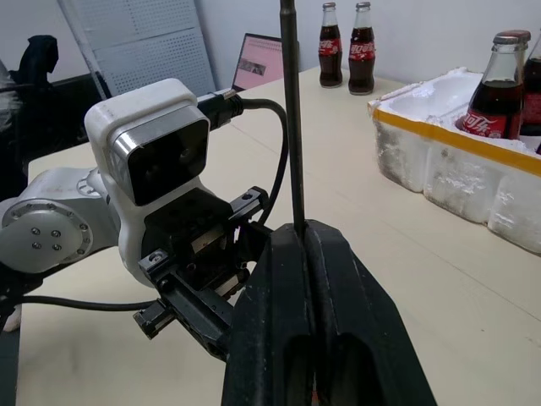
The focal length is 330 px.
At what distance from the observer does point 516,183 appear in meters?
0.305

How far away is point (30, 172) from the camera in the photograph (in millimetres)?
616

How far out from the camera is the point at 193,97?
14.3 cm

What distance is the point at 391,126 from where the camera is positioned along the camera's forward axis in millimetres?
406

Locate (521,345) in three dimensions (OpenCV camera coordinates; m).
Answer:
(0.198, 0.110, 0.257)

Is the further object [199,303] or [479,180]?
[479,180]

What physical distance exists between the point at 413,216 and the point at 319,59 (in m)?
0.490

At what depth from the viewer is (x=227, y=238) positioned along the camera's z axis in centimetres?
17.5

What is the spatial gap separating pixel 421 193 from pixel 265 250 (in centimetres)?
39.8

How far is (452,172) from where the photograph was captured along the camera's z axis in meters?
0.360

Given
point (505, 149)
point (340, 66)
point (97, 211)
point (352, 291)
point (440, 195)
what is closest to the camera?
point (352, 291)

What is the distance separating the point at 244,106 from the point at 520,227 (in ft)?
0.988

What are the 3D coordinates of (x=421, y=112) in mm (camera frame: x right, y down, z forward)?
(189, -111, 404)

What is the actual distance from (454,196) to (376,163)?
0.455ft

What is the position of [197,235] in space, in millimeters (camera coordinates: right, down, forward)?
(-32, 15, 157)

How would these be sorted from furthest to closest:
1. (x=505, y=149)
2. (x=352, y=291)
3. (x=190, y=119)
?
(x=505, y=149)
(x=190, y=119)
(x=352, y=291)

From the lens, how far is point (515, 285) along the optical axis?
30.1cm

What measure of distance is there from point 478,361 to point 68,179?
32.4cm

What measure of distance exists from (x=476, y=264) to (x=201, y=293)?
29.9 centimetres

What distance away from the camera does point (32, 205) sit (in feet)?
0.656

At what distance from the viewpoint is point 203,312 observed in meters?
0.135

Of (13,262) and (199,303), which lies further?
(13,262)

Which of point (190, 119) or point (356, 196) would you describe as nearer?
point (190, 119)
